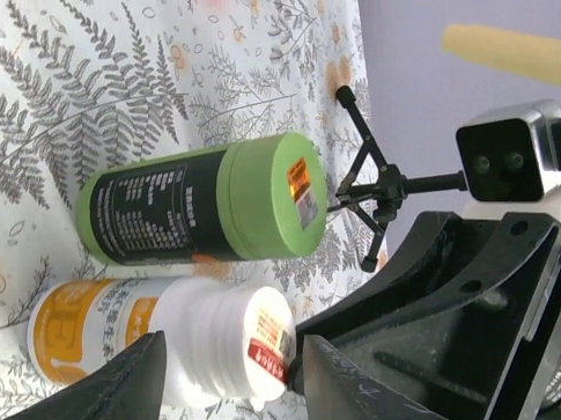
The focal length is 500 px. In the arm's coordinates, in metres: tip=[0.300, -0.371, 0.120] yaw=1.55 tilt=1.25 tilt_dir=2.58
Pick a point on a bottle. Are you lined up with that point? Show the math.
Bottle: pixel (218, 203)
Where the gripper would land if lowered vertically: (61, 340)
Offset right in the image ≈ 0.027 m
Offset up in the image ≈ 0.053 m
Image right, in the arm's axes = (cos(yaw), sin(yaw)) = (cos(1.55), sin(1.55)) = (0.021, 1.000)
Image up, in the arm's axes = (-sin(yaw), cos(yaw)) = (-1.000, 0.021)
Move = offset right × image right + offset up × image up = 0.027 × (0.021, 1.000) + 0.053 × (-1.000, 0.021) = (-0.052, 0.028) m
Target = tip + move = (0.300, -0.371) + (-0.052, 0.028) = (0.248, -0.343) m
Length of the move = √((-0.052)² + 0.028²) = 0.059 m
Lined up (within 0.02 m)? 0.059 ≥ 0.02, so no
